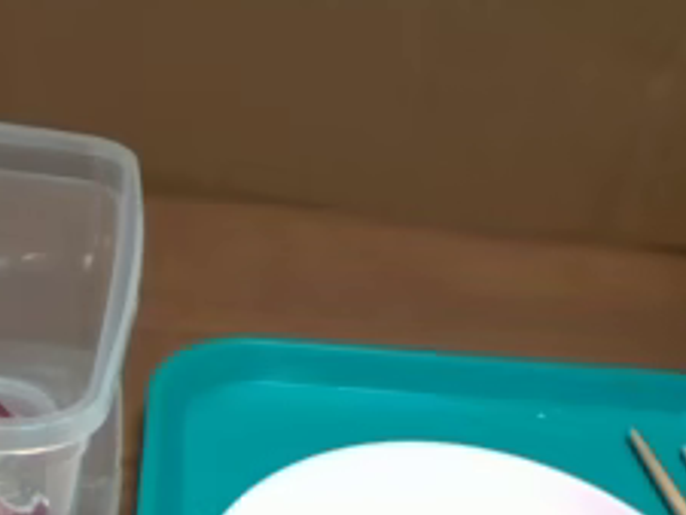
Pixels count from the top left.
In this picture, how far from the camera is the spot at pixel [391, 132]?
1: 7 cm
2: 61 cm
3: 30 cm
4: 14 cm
2

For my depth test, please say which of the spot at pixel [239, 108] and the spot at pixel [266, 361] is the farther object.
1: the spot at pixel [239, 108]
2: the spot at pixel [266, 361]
1

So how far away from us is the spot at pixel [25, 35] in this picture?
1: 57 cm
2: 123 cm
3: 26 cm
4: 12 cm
1

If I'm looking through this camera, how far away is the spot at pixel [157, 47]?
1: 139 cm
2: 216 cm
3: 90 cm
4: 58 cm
4

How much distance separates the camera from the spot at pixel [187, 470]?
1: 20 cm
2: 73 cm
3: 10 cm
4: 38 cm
4

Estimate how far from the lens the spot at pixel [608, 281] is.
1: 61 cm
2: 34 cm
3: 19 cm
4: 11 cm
1

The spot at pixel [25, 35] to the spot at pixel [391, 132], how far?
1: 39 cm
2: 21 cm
2

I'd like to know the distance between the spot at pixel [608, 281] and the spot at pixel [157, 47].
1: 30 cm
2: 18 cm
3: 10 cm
1

